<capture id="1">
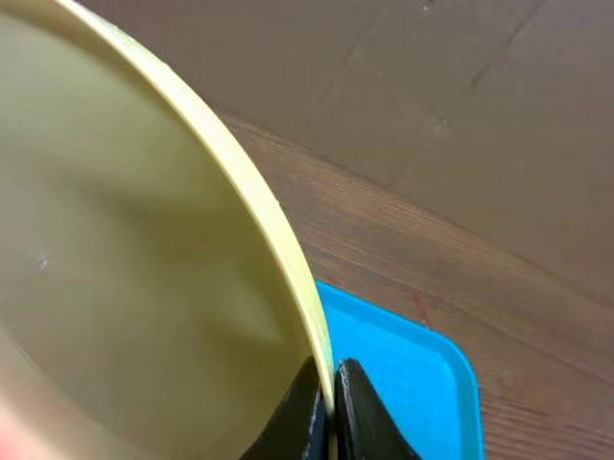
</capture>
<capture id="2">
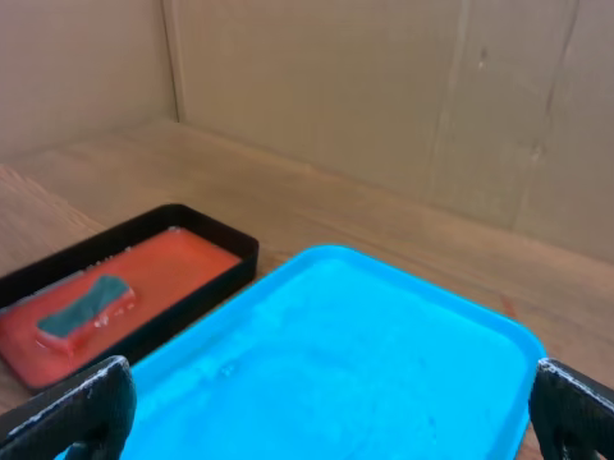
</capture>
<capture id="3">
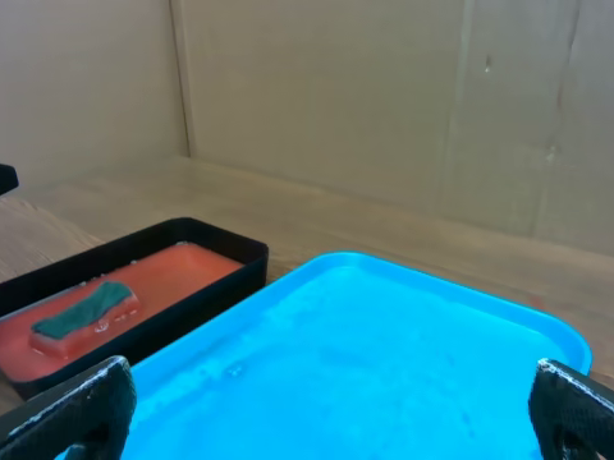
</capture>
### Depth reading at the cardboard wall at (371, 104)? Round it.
roughly 68 cm

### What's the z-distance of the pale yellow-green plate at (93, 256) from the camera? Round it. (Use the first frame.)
roughly 13 cm

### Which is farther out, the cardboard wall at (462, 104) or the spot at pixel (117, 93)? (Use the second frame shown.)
the spot at pixel (117, 93)

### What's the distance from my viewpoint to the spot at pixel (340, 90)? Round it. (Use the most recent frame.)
roughly 71 cm

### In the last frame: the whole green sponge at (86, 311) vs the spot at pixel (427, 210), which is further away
the spot at pixel (427, 210)

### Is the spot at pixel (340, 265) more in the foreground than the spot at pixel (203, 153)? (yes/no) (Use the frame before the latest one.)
yes

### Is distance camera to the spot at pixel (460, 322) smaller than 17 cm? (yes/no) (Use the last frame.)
no

